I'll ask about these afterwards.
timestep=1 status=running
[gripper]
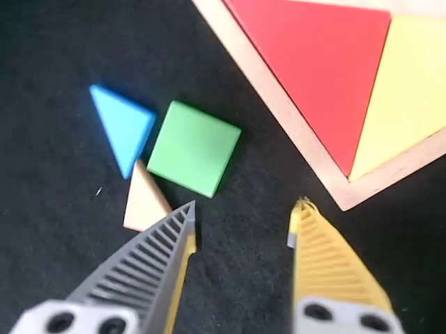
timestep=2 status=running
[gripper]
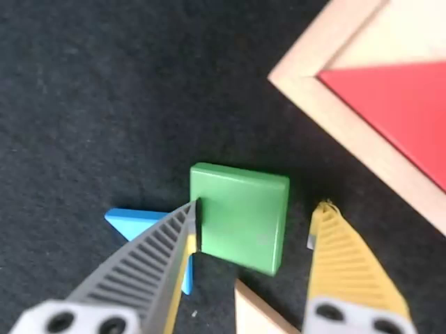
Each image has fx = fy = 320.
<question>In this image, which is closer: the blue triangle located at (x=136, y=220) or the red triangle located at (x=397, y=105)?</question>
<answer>red triangle</answer>
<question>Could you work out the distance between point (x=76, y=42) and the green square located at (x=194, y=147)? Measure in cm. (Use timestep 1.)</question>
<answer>7.6</answer>
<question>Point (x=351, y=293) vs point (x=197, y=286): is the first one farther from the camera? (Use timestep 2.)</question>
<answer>no</answer>
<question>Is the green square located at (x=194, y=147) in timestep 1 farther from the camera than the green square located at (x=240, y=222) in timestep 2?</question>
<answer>yes</answer>
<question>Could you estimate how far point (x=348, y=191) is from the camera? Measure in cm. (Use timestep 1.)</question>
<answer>14.3</answer>
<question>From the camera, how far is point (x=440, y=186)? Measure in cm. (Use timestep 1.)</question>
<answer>13.8</answer>
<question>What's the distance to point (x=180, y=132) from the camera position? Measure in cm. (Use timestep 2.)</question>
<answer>10.6</answer>
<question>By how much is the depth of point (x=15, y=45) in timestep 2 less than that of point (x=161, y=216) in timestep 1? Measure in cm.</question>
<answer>5.2</answer>
